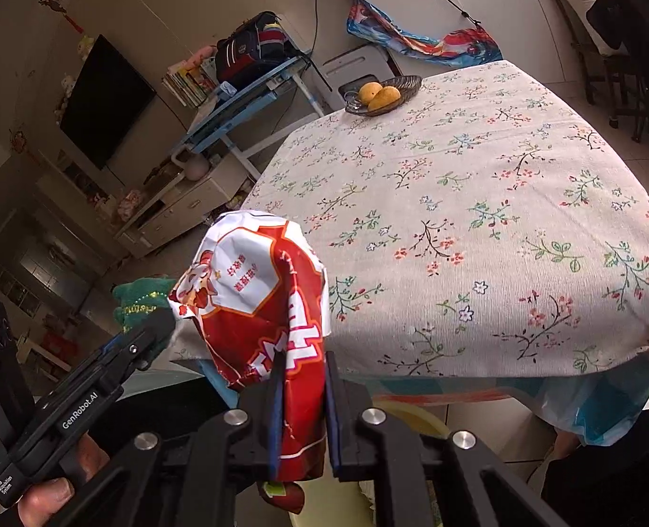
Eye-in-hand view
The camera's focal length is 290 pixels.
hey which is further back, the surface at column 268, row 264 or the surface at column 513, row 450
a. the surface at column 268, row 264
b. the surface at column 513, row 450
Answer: b
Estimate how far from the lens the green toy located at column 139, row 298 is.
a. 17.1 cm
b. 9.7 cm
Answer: a
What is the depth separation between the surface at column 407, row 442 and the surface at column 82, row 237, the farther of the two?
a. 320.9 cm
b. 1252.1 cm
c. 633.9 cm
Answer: a
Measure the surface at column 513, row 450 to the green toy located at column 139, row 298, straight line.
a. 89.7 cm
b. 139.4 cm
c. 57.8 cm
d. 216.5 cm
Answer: c
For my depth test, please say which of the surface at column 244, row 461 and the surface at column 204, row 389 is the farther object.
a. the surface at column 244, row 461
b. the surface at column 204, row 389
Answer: b
